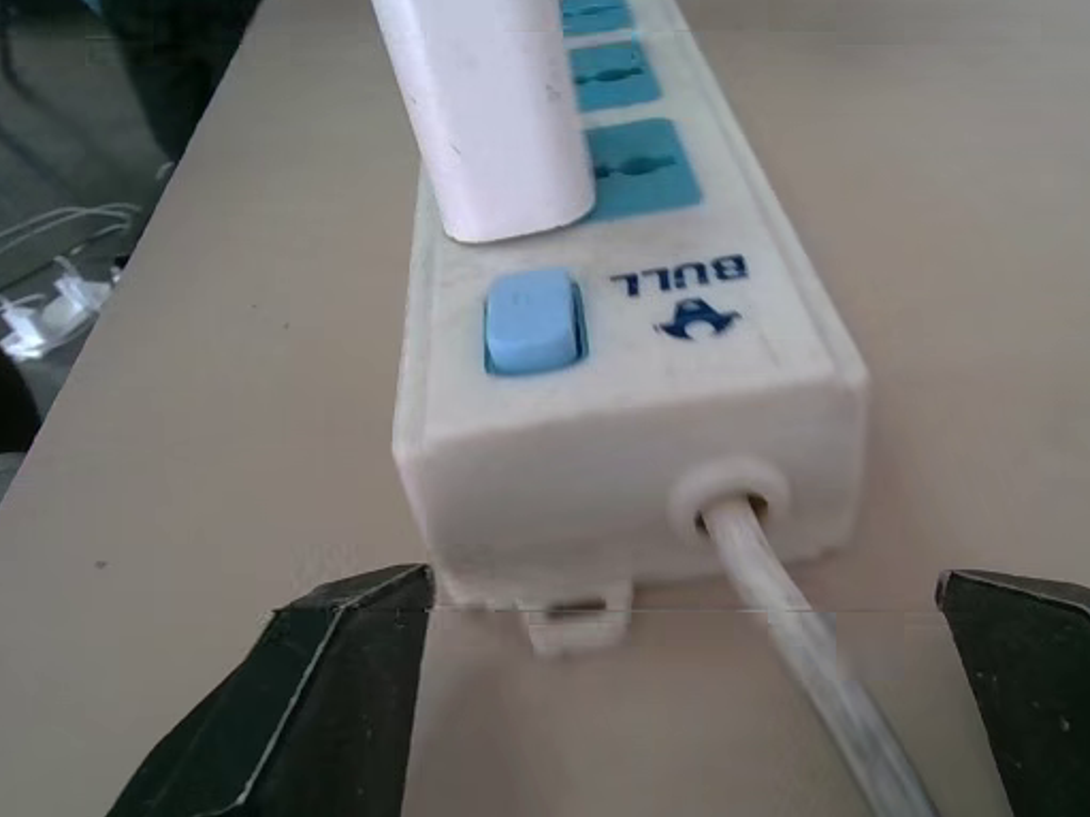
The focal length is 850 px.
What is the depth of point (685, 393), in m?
0.103
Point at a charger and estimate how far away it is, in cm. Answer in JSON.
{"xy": [481, 114], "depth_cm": 11.9}
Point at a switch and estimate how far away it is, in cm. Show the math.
Location: (534, 323)
Edge pixels: (484, 325), (582, 319)
Apparent span = √((582 − 484)² + (325 − 319)²) = 98 px
Physical span ≈ 1.3 cm
Distance from the camera = focal length × physical span / apparent span = 850 × 1.3 / 98 = 11.3 cm
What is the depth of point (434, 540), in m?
0.110
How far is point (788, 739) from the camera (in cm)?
11.0
